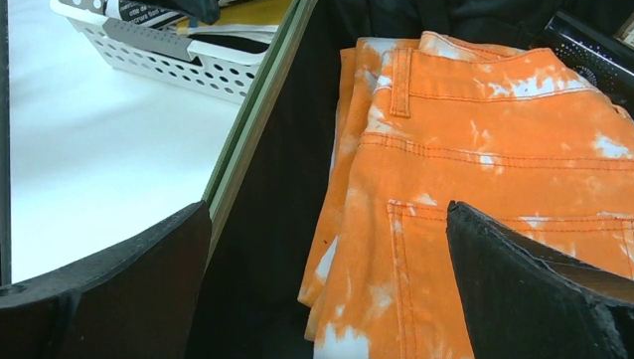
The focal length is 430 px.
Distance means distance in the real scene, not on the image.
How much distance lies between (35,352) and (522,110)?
310mm

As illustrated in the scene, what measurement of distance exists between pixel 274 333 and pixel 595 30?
311 mm

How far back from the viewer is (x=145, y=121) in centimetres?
39.6

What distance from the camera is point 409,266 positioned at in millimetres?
256

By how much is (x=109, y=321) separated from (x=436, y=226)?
21.7 cm

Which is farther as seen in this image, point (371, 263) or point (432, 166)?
point (432, 166)

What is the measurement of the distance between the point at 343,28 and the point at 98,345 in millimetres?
318

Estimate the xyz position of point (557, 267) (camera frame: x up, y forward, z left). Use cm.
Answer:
(-1.8, 8.7, -5.0)

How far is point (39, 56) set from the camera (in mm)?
450

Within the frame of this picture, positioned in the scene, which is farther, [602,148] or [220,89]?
[220,89]

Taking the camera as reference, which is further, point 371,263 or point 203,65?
point 203,65

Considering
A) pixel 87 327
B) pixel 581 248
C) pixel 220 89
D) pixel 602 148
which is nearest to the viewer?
pixel 87 327

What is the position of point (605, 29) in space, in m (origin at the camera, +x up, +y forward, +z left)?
(0.119, 0.327, -0.230)

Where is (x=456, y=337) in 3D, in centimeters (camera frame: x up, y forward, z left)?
(-8.4, 23.0, -7.5)

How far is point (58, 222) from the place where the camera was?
1.163 ft

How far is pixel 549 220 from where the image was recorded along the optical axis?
0.261 metres

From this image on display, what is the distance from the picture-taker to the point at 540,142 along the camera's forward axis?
28.8cm

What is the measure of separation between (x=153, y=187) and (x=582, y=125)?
0.330 meters

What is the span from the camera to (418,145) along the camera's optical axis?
0.975 ft

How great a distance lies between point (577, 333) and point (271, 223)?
212 millimetres

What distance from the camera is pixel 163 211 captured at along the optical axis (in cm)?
35.1

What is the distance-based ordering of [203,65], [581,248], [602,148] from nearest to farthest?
1. [581,248]
2. [602,148]
3. [203,65]

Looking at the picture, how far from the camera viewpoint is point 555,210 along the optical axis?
26.4 centimetres
